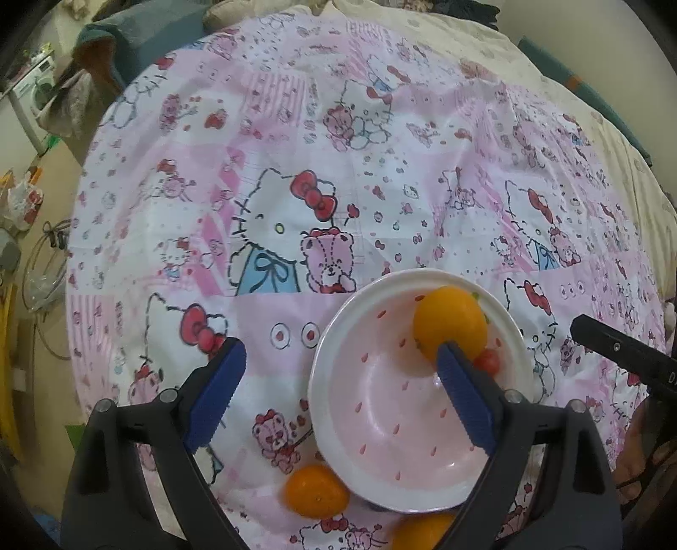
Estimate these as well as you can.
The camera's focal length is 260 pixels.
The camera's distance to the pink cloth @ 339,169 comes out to 256 millimeters.
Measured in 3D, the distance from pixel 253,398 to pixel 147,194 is 207 millimeters.
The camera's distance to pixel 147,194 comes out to 191 millimeters.
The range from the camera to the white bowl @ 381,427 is 171 millimeters.
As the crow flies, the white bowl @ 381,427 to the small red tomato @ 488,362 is 103 millimeters.
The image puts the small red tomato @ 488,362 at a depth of 185 millimeters.
